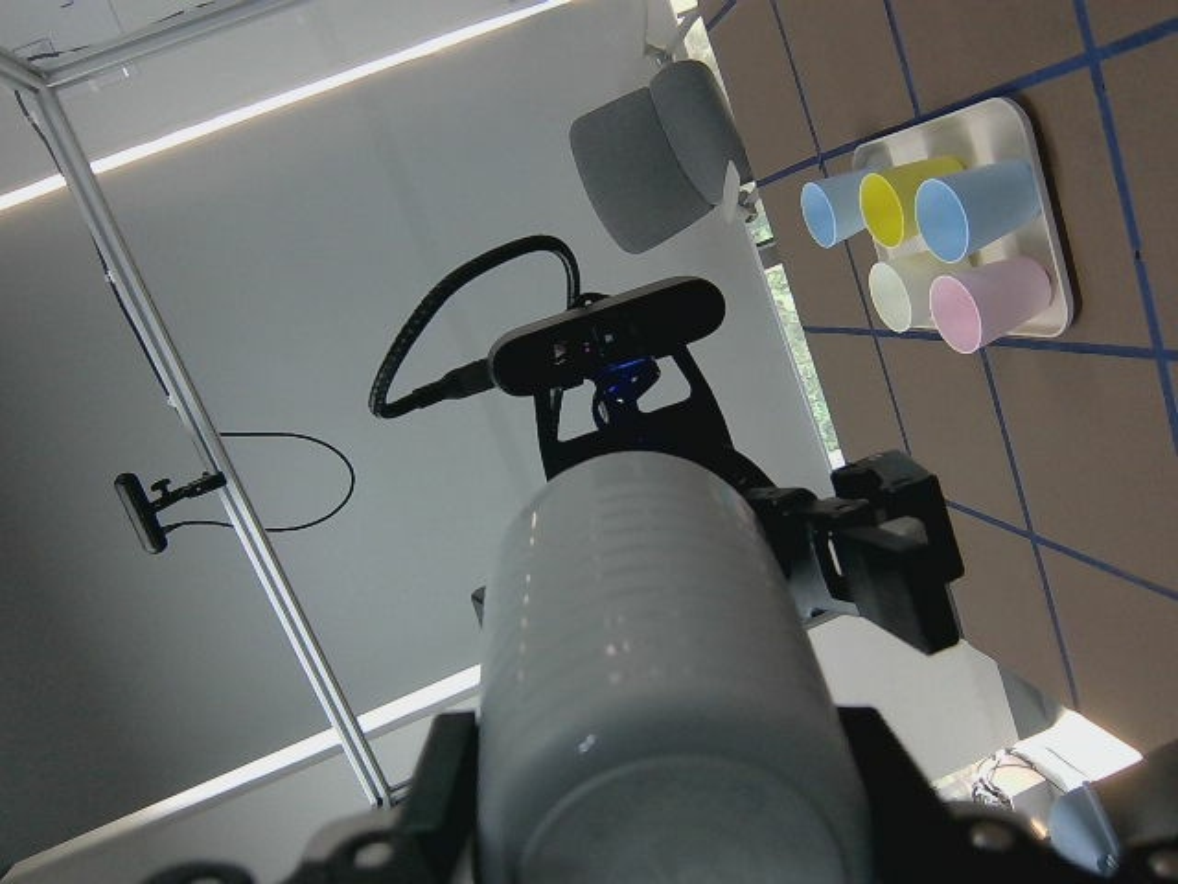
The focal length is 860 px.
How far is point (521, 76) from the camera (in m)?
2.291
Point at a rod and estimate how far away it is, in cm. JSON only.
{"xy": [80, 175], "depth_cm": 117.1}
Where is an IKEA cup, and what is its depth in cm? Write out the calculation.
Location: (983, 302)
Opposite edges: (976, 268), (1008, 332)
Size in pixels = √((1008 − 976)² + (332 − 268)²) = 72 px
Real size ≈ 6.4 cm
Distance from the camera = focal length × real size / size in pixels = 860 × 6.4 / 72 = 76.4 cm
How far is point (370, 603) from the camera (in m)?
2.552
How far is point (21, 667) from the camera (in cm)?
246.5
